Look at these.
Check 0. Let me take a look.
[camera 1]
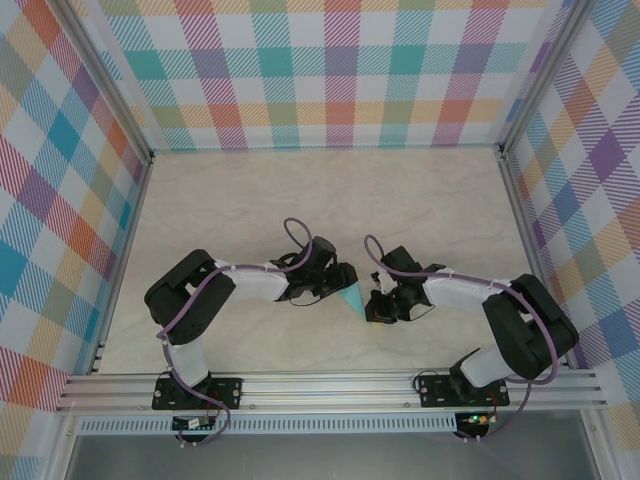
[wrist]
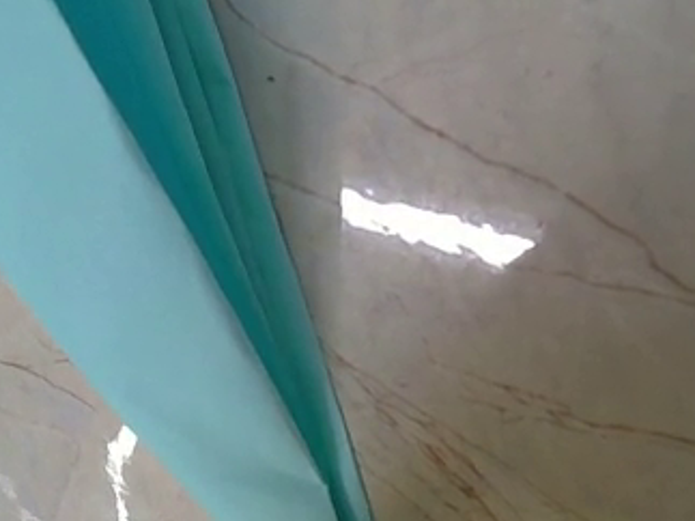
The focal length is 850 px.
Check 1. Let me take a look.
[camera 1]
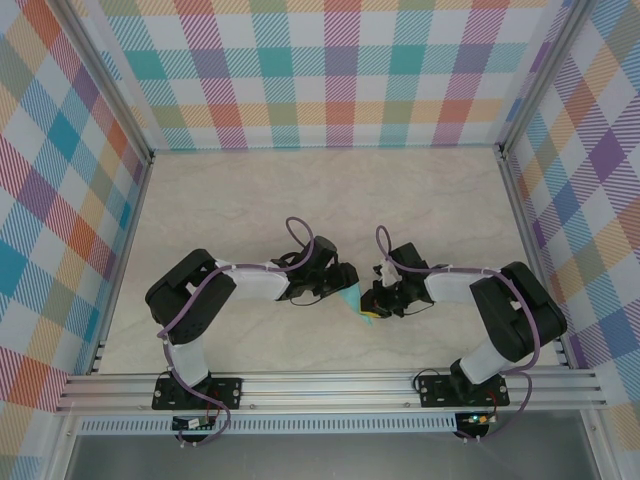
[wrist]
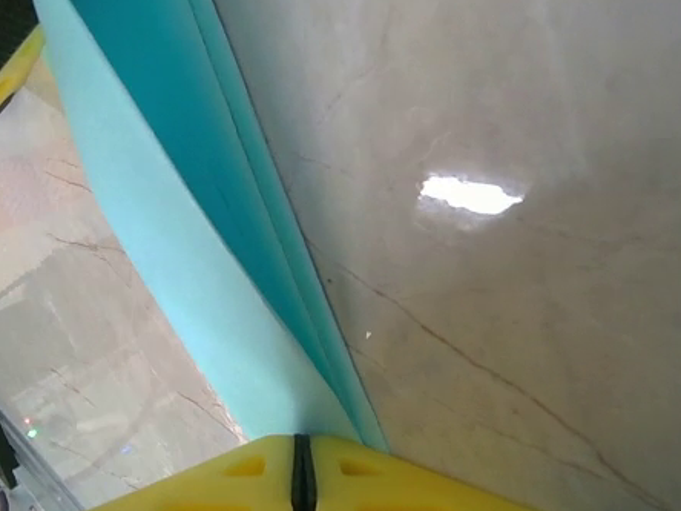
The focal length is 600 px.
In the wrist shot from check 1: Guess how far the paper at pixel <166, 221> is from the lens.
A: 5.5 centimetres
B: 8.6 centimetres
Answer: B
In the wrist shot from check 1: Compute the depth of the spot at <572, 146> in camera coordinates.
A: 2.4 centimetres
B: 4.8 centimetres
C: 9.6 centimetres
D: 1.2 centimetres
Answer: B
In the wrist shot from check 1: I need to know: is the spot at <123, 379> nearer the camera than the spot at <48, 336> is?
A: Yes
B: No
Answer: A
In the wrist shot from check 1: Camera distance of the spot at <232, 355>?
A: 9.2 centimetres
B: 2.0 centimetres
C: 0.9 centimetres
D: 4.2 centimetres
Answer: A
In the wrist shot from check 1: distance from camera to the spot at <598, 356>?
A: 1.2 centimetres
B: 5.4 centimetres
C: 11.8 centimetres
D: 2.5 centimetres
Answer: B
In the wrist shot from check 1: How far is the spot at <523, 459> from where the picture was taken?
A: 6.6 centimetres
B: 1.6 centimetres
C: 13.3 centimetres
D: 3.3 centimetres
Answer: A
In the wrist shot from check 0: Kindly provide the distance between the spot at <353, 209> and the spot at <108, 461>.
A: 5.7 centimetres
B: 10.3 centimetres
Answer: A
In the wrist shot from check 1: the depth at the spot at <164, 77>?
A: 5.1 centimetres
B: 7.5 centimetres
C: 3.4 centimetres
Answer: B
